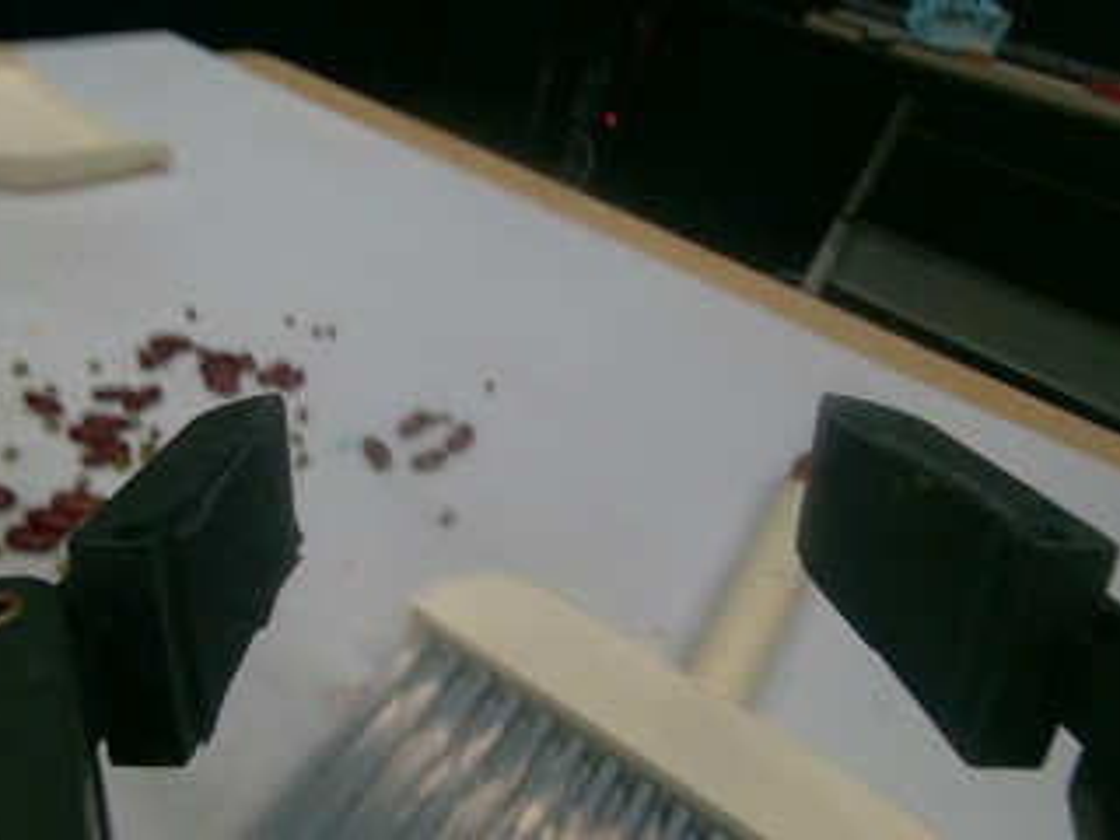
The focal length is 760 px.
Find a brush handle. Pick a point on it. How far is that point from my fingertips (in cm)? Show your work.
Where the fingertips would meet: pixel (549, 464), depth ≈ 11.2 cm
Brush handle: pixel (729, 659), depth ≈ 24.3 cm
Forward = object depth − fingertip depth = 24.3 − 11.2 = 13.1 cm
Right of the fingertips ≈ 6.8 cm
Down from the fingertips ≈ 7.1 cm
Straight-line distance = √(forward² + right² + down²) = √(13.1² + 6.8² + 7.1²) = 16.4 cm
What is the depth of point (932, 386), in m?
0.45
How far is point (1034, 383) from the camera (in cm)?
155.6
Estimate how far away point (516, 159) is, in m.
1.91
